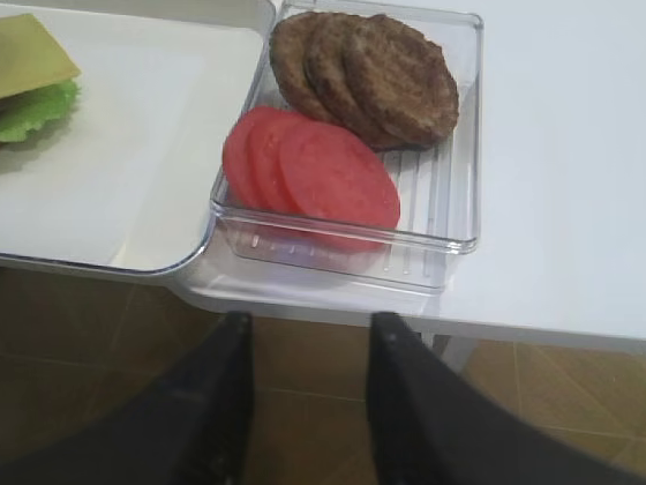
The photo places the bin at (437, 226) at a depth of 33 cm.
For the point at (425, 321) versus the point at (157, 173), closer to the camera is the point at (425, 321).
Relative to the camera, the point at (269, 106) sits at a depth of 32 cm.
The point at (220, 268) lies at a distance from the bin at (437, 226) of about 13 cm.
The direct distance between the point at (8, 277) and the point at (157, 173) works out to 110 cm.
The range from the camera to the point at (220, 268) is 31 cm.
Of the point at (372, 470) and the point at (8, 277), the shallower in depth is the point at (372, 470).
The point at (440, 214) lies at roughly 34 cm from the camera.
